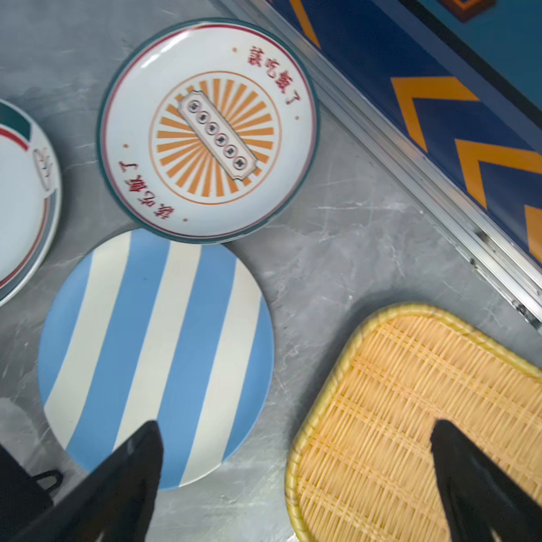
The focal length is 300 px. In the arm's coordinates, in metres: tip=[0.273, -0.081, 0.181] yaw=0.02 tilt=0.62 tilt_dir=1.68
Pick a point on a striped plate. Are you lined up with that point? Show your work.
Striped plate: pixel (154, 357)
Going straight down, the gripper lands at: (305, 356)
Gap right in the image ≈ -0.130 m
Gap up in the image ≈ 0.000 m
Image right, in the arm's axes = (cos(yaw), sin(yaw)) = (cos(0.02), sin(0.02)) = (1.000, 0.020)
Image up, in the arm's axes = (-sin(yaw), cos(yaw)) = (-0.020, 1.000)
Move = gap right × image right + gap up × image up = -0.130 × (1.000, 0.020) + 0.000 × (-0.020, 1.000) = (-0.130, -0.003) m
New position = tip + move = (0.273, -0.081) + (-0.130, -0.003) = (0.143, -0.084) m
Distance to move = √((-0.130)² + (-0.003)²) = 0.130 m
Lined up (within 0.02 m)? 0.130 ≥ 0.02, so no
